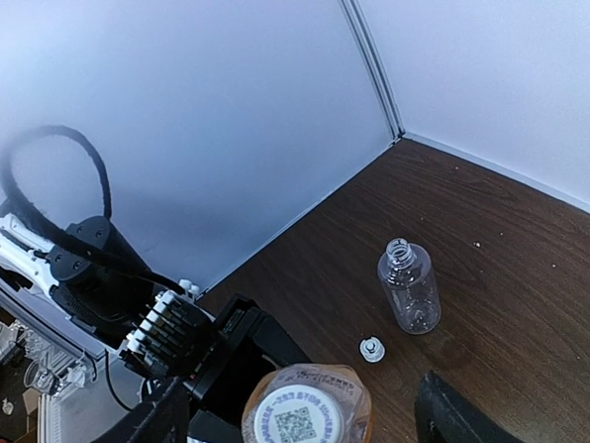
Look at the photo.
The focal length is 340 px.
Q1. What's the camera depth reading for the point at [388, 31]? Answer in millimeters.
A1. Approximately 633 mm.

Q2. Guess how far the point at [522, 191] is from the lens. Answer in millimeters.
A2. It's about 529 mm away.

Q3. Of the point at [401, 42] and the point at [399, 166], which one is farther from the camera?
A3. The point at [399, 166] is the farther one.

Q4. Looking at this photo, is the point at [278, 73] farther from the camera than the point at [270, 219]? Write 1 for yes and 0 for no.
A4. 0

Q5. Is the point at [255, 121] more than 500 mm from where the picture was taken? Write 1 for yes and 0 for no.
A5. 1

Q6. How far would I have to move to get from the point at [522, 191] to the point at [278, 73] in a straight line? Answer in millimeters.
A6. It comes to 542 mm.

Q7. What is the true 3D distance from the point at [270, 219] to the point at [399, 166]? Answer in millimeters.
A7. ~324 mm

